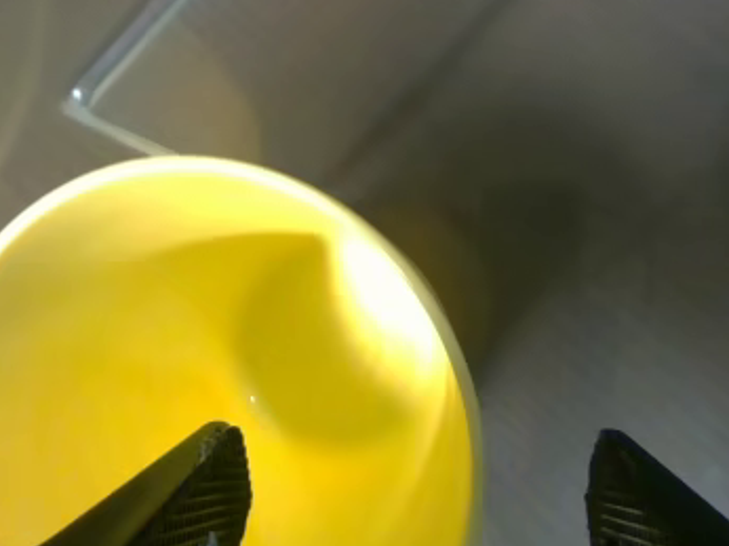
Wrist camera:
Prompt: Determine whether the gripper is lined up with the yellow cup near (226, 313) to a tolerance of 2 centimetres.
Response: No

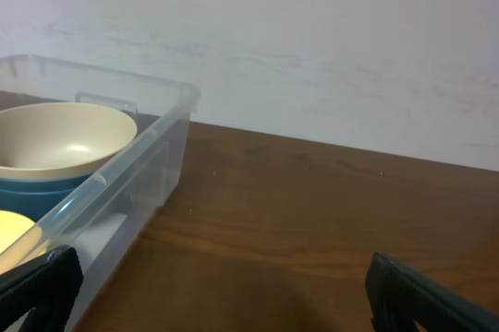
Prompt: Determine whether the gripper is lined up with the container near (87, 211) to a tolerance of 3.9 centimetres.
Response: No

